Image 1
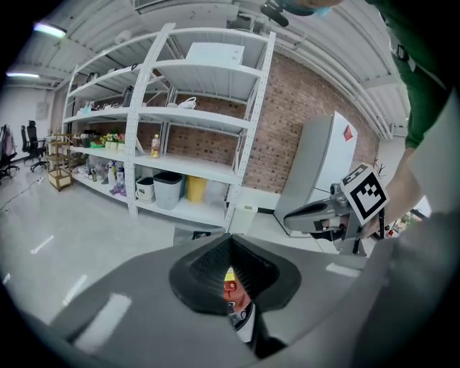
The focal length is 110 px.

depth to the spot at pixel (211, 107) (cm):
119
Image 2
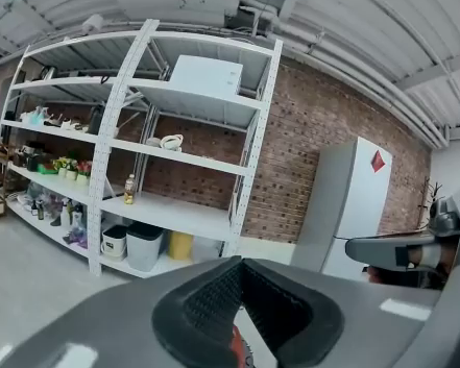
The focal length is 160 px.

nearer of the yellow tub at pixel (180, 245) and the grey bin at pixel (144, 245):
grey bin
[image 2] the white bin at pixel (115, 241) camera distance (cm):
90
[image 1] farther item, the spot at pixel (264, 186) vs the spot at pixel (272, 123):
spot at pixel (264, 186)
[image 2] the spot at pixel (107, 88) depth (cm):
95
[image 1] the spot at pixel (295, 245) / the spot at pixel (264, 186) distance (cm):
88
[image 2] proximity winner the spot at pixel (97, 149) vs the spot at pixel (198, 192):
spot at pixel (97, 149)
